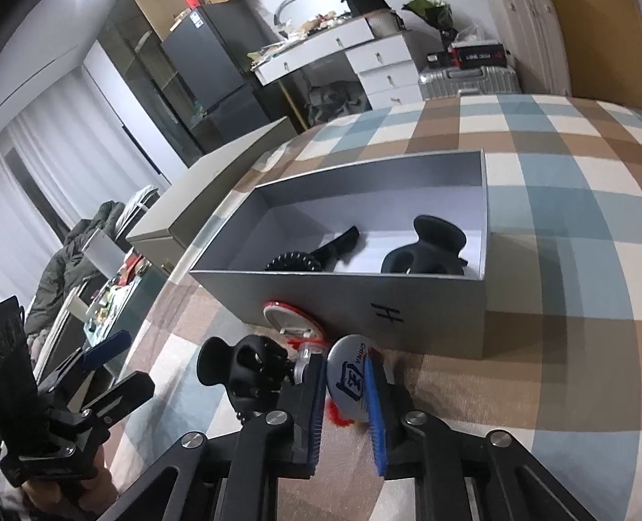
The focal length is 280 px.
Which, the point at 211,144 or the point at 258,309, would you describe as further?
the point at 211,144

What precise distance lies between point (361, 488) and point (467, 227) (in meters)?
0.169

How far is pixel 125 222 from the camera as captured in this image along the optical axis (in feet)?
4.476

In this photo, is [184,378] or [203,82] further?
[203,82]

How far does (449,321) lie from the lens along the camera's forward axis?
0.103 m

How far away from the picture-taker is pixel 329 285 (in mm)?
120

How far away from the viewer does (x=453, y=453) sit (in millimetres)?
53

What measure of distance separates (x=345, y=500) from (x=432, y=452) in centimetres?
8.1

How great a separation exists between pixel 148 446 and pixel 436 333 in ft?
0.829

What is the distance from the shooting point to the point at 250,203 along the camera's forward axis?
0.229 m

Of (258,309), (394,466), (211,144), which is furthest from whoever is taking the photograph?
(211,144)

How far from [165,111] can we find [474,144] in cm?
278.6

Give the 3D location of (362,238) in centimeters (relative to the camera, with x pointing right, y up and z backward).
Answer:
(3.2, 1.7, -21.9)

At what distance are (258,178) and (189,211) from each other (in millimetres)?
131

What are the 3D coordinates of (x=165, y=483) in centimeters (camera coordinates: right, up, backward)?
(-4.3, -5.5, -4.6)

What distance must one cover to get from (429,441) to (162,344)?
0.956 ft

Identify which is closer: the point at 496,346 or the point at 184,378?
the point at 496,346

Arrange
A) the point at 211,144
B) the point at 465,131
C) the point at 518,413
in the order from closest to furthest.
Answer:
the point at 518,413 < the point at 465,131 < the point at 211,144

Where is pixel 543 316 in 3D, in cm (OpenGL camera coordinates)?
(11.9, -2.7, -11.3)

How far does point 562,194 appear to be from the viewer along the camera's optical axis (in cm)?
15.8

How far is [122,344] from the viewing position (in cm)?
20.2

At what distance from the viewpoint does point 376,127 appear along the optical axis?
407 millimetres

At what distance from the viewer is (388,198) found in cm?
18.7
